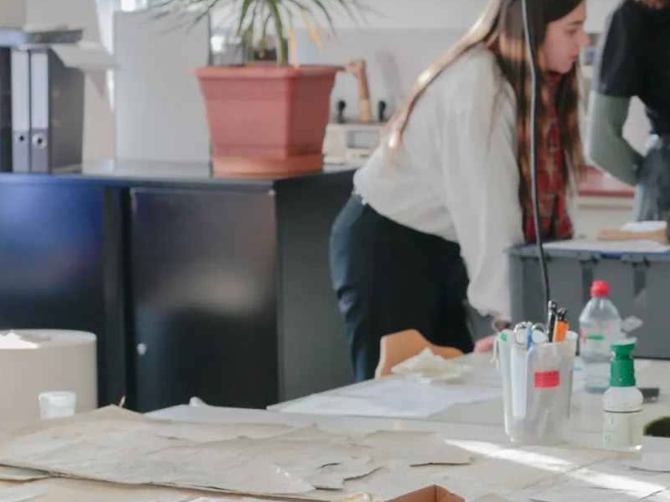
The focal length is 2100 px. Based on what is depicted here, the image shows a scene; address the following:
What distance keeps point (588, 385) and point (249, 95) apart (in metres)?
2.15

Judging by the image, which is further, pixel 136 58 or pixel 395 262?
pixel 136 58

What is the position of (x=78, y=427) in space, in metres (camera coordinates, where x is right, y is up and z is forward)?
(-0.35, -0.25, 3.02)

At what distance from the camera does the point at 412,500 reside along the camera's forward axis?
7.29ft

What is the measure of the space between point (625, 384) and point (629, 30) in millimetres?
1909

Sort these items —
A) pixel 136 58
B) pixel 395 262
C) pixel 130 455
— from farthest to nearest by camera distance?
pixel 136 58 > pixel 395 262 > pixel 130 455

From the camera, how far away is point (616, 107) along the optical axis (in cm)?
495

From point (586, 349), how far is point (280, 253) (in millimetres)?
1987

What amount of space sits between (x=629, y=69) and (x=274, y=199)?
0.93 m

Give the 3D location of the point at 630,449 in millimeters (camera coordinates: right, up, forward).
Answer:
(417, -282, 2956)

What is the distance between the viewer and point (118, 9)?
6.94m

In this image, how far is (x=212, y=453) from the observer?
2.79 metres

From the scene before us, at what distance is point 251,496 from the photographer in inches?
101

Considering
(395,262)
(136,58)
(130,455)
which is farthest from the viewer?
(136,58)

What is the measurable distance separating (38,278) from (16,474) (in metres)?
2.78

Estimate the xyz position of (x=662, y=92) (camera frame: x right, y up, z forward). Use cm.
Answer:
(78, 38, 497)

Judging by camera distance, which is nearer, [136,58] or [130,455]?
[130,455]

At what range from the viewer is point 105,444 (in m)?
2.91

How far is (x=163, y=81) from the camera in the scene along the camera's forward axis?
6.29 m

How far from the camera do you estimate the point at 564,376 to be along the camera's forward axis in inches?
121

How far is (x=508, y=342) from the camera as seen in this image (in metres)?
3.11

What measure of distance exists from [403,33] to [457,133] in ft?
9.69
